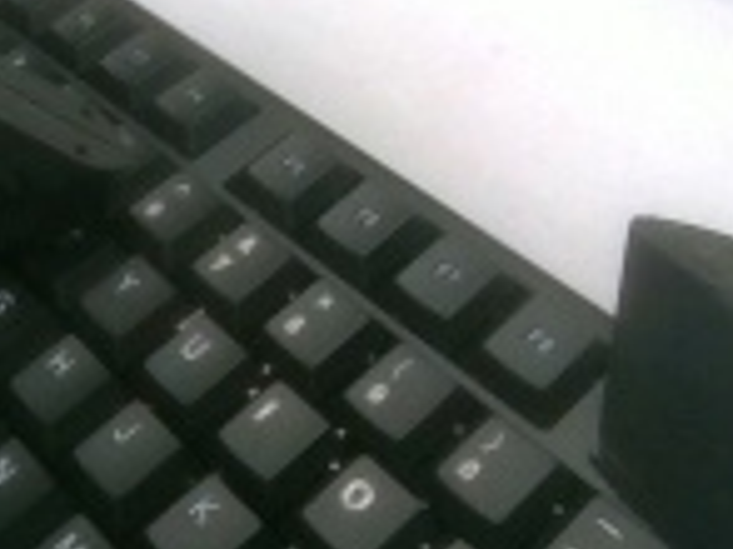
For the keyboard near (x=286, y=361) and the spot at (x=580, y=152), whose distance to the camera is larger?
the spot at (x=580, y=152)
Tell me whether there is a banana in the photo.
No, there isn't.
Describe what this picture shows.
A blurry close-up shows part of a dark keyboard with light lettering on a white surface, with a dark object at the right edge.
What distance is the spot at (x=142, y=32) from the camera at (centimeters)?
23.1 cm
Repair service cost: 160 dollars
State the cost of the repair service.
160 dollars
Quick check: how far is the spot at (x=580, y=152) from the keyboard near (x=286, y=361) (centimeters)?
9.0 cm
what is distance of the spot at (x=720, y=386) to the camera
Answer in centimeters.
9.1 cm
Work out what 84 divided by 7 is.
84 divided by 7 is 12.
